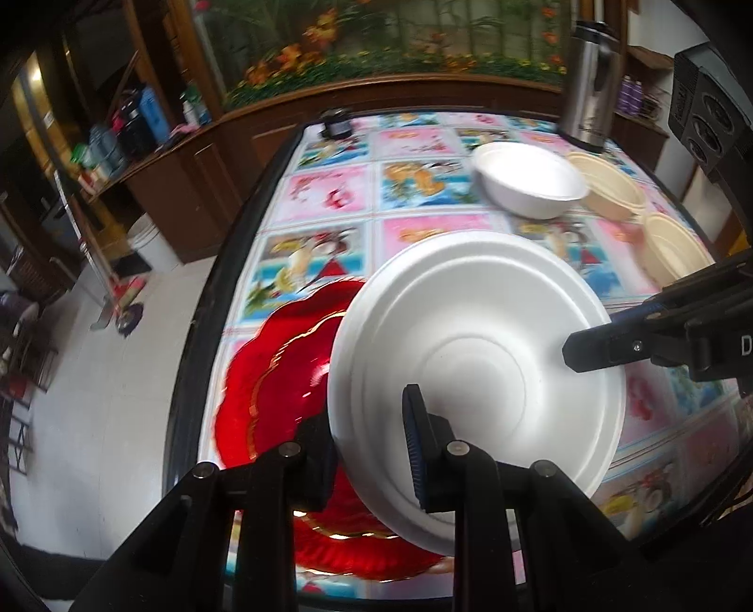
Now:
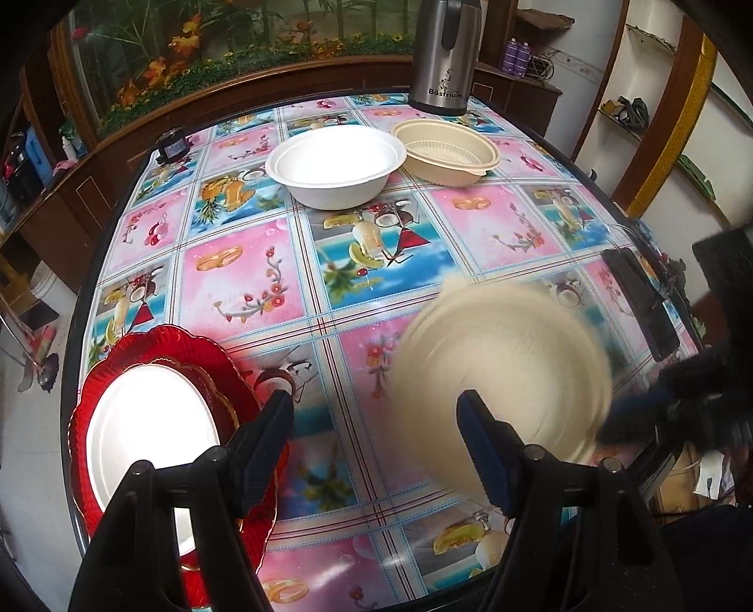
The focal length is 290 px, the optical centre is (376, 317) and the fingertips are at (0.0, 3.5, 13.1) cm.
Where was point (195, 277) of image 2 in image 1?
[398, 245]
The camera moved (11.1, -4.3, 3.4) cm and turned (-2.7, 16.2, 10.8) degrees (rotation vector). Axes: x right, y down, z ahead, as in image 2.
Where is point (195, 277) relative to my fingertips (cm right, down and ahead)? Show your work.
Same point in image 1: (398, 245)
Lens distortion: too large to triangulate
Depth ≈ 25.2 cm
Right of the camera ≈ -18.4 cm
Down from the camera ≈ -4.1 cm
Offset = (right, down, depth) - fingertips = (-18.4, -4.1, 25.2) - (0.0, 3.5, 13.1) = (-18.4, -7.6, 12.1) cm
If I closed now, would that point be between the fingertips? no
